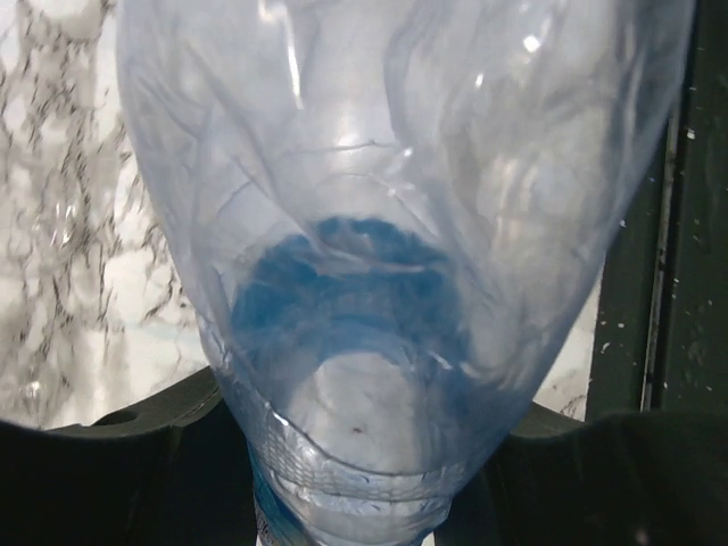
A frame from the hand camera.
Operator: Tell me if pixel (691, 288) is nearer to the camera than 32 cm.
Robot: Yes
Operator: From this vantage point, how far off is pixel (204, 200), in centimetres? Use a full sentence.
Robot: Looking through the camera, pixel (204, 200) is about 25.2 cm away.
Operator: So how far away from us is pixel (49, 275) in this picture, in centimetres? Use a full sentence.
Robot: The range from the camera to pixel (49, 275) is 25.3 cm.
